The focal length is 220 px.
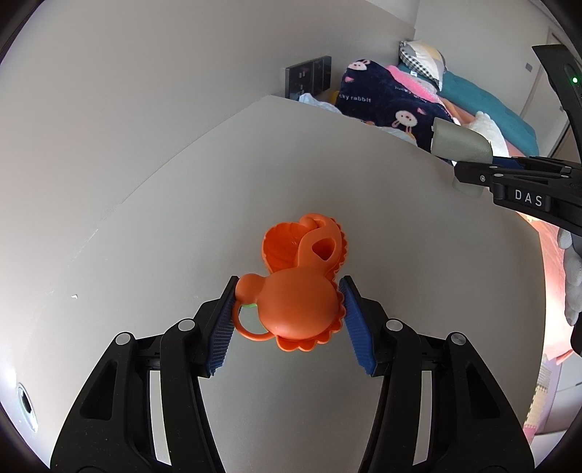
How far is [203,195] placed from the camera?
0.625 feet

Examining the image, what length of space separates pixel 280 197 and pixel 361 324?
13.5 centimetres

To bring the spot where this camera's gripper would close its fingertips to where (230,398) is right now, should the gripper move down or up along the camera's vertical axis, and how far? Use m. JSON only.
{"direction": "down", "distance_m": 0.067}

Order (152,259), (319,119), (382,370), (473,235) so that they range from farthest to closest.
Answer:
(319,119) → (473,235) → (152,259) → (382,370)

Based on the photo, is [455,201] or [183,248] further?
[455,201]

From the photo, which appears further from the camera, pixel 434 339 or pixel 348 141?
pixel 348 141

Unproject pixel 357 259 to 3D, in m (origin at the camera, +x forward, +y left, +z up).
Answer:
(0.161, -0.048, -0.020)

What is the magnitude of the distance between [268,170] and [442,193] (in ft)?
0.616

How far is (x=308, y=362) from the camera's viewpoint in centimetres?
12.1

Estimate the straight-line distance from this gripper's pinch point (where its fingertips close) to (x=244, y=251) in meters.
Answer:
0.051

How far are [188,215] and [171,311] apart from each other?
3.28 inches

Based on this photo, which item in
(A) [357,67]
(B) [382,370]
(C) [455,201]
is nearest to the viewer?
(B) [382,370]

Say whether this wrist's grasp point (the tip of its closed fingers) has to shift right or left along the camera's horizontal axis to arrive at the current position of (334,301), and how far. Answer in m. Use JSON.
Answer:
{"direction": "right", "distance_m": 0.019}

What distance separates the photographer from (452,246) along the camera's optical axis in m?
0.169

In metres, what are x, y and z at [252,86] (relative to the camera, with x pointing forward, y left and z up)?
(0.269, 0.057, 0.208)

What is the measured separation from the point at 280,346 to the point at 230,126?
0.845ft

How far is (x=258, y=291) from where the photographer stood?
0.320 ft

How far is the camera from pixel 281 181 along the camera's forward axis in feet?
0.661

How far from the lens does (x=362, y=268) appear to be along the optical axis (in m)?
0.157

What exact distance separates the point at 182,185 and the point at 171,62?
5.13 inches

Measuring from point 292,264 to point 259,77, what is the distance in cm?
29.2

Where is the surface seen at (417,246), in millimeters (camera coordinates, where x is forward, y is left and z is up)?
(168, -106, -12)

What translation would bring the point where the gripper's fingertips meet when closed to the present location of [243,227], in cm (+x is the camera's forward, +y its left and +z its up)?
(4.3, 3.8, 3.8)

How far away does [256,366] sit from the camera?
0.389 feet

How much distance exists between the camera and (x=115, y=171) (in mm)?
163

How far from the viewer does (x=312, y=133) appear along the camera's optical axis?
247 mm

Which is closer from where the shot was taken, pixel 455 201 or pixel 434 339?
pixel 434 339
